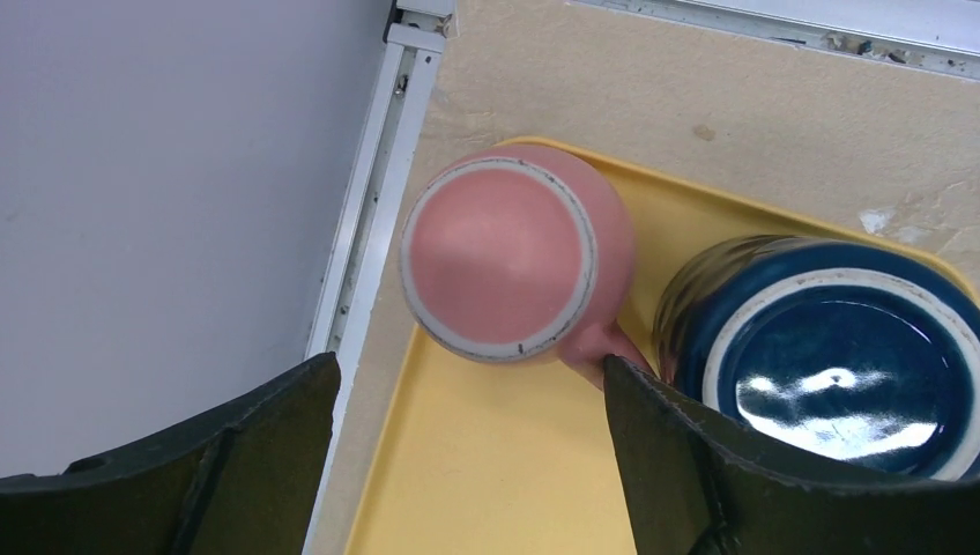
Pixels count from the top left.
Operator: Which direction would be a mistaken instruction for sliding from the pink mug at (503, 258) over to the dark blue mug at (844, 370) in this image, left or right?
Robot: left
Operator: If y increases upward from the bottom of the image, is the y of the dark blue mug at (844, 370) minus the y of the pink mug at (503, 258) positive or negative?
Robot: negative
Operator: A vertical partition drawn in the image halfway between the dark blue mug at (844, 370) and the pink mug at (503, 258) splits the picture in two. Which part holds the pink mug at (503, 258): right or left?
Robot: left
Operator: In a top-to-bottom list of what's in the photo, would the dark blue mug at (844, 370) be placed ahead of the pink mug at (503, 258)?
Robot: no
